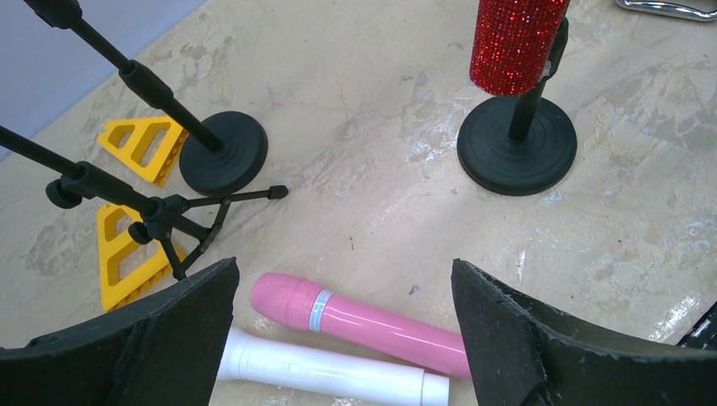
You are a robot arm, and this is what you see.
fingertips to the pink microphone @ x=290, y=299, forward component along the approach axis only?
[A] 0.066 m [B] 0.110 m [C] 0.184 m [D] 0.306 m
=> [A]
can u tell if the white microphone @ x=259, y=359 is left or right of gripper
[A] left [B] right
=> [A]
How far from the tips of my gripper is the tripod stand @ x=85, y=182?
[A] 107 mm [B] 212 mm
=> [B]
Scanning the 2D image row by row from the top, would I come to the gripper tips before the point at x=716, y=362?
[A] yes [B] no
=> [A]
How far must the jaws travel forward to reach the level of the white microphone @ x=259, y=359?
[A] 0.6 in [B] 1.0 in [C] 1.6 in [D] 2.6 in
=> [B]
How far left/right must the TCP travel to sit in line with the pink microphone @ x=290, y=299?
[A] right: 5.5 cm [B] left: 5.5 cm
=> [B]
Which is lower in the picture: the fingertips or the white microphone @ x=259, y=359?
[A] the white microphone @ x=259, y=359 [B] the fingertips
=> [A]
